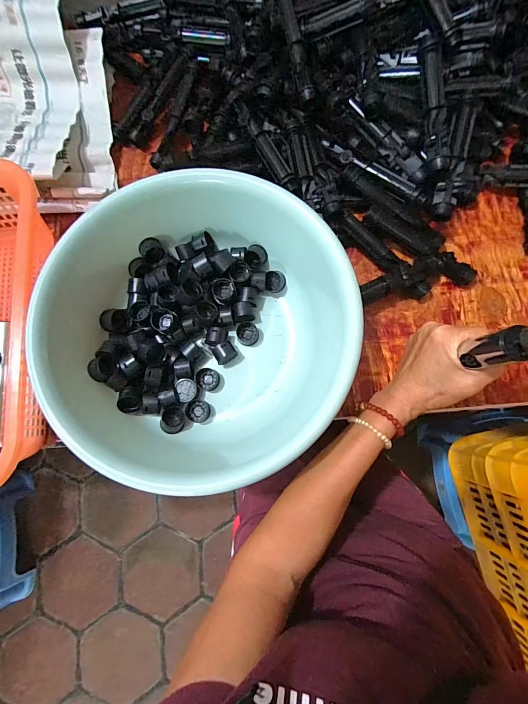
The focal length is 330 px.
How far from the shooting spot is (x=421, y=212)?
0.390 m

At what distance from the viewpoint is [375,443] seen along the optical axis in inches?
12.39

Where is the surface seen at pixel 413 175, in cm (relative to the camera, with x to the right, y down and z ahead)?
(17.3, -20.4, 38.1)

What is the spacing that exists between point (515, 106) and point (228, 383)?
0.488 metres

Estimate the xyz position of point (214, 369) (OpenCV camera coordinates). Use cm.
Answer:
(-5.6, 2.0, 37.8)

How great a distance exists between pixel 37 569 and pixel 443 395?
3.937 ft

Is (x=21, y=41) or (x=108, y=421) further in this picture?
(x=21, y=41)

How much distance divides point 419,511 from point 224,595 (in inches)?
11.97

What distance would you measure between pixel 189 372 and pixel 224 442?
8.5 cm

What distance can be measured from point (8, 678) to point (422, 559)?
1.327m

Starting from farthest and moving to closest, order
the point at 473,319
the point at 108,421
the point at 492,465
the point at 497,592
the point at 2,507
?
1. the point at 2,507
2. the point at 497,592
3. the point at 492,465
4. the point at 473,319
5. the point at 108,421

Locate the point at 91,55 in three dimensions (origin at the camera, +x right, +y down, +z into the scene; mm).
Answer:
(-224, -386, 430)

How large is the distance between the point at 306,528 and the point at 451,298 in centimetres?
31.0

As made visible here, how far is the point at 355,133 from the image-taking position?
39.9 centimetres

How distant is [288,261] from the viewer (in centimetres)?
37.9

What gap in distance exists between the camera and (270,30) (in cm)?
40.9

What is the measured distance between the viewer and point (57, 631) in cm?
95.3

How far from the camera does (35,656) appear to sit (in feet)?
3.133

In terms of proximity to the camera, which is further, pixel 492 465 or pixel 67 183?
pixel 492 465

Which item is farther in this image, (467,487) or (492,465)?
(467,487)

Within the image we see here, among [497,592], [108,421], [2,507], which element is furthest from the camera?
[2,507]

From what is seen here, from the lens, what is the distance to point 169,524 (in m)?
0.979

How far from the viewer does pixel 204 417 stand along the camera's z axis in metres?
0.374
